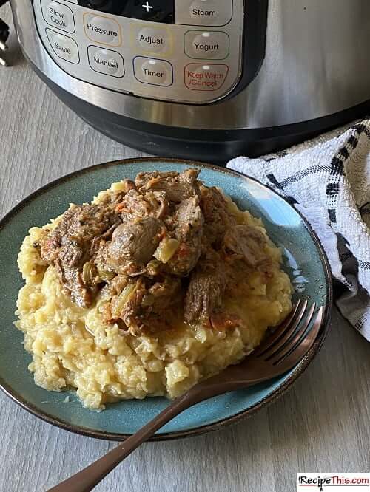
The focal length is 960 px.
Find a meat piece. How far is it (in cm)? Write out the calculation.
Position in the image: (78, 248)
Edges: (72, 299), (88, 205)
Span in the image = √((88 - 72)² + (299 - 205)²) = 95 px
Actual span ≈ 6.1 cm
Depth = focal length × actual span / span in the image = 960 × 6.1 / 95 = 61.6 cm
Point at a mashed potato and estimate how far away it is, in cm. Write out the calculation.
Position in the image: (126, 354)
Edges: (24, 340), (288, 312)
Span in the image = √((288 - 24)² + (340 - 312)²) = 265 px
Actual span ≈ 16.5 cm
Depth = focal length × actual span / span in the image = 960 × 16.5 / 265 = 59.8 cm
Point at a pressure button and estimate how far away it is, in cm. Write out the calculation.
Position in the image: (102, 29)
Edges: (83, 18), (120, 41)
Span in the image = √((120 - 83)² + (41 - 18)²) = 44 px
Actual span ≈ 2.9 cm
Depth = focal length × actual span / span in the image = 960 × 2.9 / 44 = 63.3 cm
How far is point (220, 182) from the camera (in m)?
0.693
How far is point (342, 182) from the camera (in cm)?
64.4
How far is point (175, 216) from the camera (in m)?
0.610
